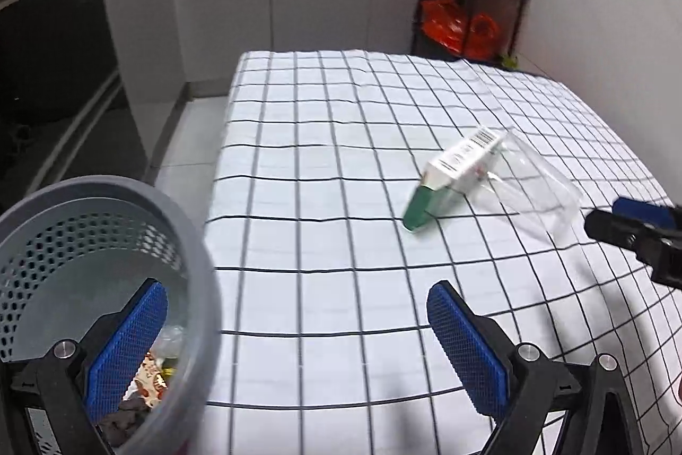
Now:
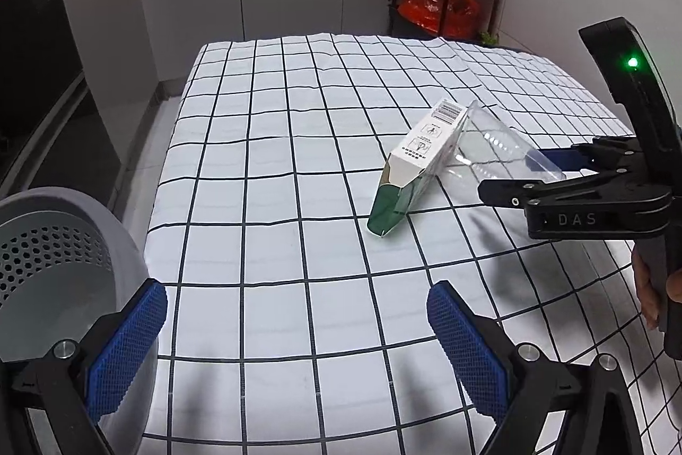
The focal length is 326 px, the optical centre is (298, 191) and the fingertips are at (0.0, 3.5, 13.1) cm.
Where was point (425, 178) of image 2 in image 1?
[452, 189]
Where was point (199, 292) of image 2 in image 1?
[260, 276]
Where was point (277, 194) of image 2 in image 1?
[326, 196]
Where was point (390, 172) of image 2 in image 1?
[428, 182]
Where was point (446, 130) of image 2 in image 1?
[478, 151]
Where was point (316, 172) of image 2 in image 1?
[359, 178]
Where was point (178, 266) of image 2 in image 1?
[240, 253]
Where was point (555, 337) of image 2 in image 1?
[558, 331]
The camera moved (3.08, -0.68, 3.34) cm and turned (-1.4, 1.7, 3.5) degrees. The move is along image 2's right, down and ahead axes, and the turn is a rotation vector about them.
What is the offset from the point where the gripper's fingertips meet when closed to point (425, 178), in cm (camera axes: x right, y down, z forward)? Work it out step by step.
In image 1: (452, 189)
Lens distortion: too large to triangulate
Depth ≈ 20.7 cm
Right of the camera ≈ 8.5 cm
Down from the camera ≈ -0.9 cm
From the fingertips = (right, down, depth) - fingertips = (8.5, -0.9, 20.7) - (0.0, 3.5, 13.1) = (8.5, -4.4, 7.6) cm
Would closing now pinch that exact spot? no
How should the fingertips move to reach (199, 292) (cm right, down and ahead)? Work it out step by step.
In image 1: (260, 276)
Lens distortion: too large to triangulate
Depth ≈ 18.5 cm
Right of the camera ≈ -6.0 cm
Down from the camera ≈ 6.2 cm
From the fingertips = (right, down, depth) - fingertips = (-6.0, 6.2, 18.5) - (0.0, 3.5, 13.1) = (-6.0, 2.7, 5.4) cm
Would closing now pinch that exact spot? no
